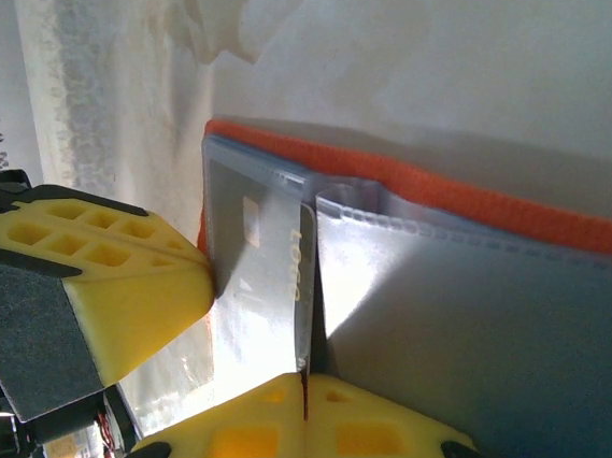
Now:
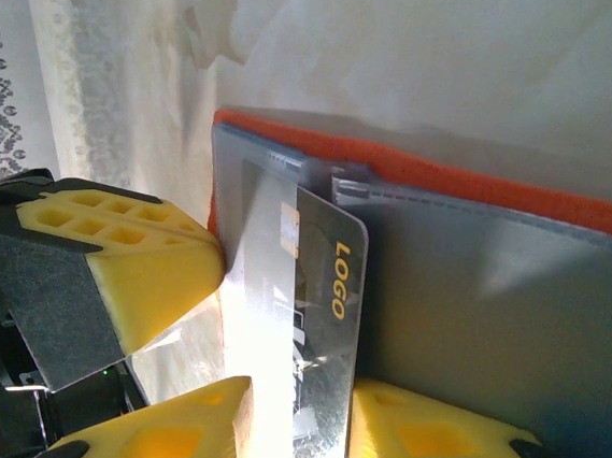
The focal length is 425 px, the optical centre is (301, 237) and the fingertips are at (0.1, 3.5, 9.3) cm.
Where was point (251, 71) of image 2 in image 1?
[261, 71]
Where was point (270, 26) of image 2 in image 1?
[289, 21]
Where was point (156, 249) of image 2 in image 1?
[140, 273]
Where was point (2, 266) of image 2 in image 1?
out of view
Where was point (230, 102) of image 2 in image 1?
[227, 111]
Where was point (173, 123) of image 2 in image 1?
[166, 118]
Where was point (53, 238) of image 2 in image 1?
[25, 258]
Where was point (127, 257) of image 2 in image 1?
[108, 282]
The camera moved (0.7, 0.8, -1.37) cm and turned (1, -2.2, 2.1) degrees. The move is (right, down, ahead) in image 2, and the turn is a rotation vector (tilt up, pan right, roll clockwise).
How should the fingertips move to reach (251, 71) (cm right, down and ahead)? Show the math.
Same point in image 1: (261, 71)
Lens distortion: small
Corrected for the turn = (261, 71) rotated by (-1, 2.2, -2.1) degrees = (272, 81)
Shift in x = 272 - 251 = 21 px
Pixels from centre = 272 - 301 = -29 px
Depth = (focal length × move right - pixels from centre × move ahead) / shift = (425 × 0.7 - (-29) × (-1.37)) / 21 = (297.5 - 39.73) / 21 = 257.77 / 21 = 12.3 cm
Right of the camera = (x - centre x) × depth / focal length = (251 - 301) × 12.3 / 425 = -1.4 cm
Down from the camera = (y - centre y) × depth / focal length = (71 - 237) × 12.3 / 425 = -4.8 cm
Offset = (right, down, depth) - fingertips = (-1.4, -4.8, 12.3) - (0.1, 3.5, 9.3) = (-1.5, -8.3, 3.0) cm
Between the fingers? no
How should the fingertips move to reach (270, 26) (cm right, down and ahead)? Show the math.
Same point in image 1: (289, 21)
Lens distortion: small
Corrected for the turn = (289, 21) rotated by (-1, 2.2, -2.1) degrees = (298, 31)
Shift in x = 298 - 270 = 28 px
Pixels from centre = 298 - 301 = -3 px
Depth = (focal length × move right - pixels from centre × move ahead) / shift = (425 × 0.7 - (-3) × (-1.37)) / 28 = (297.5 - 4.11) / 28 = 293.39 / 28 = 10.5 cm
Right of the camera = (x - centre x) × depth / focal length = (270 - 301) × 10.5 / 425 = -0.8 cm
Down from the camera = (y - centre y) × depth / focal length = (26 - 237) × 10.5 / 425 = -5.2 cm
Offset = (right, down, depth) - fingertips = (-0.8, -5.2, 10.5) - (0.1, 3.5, 9.3) = (-0.9, -8.7, 1.2) cm
Between the fingers? no
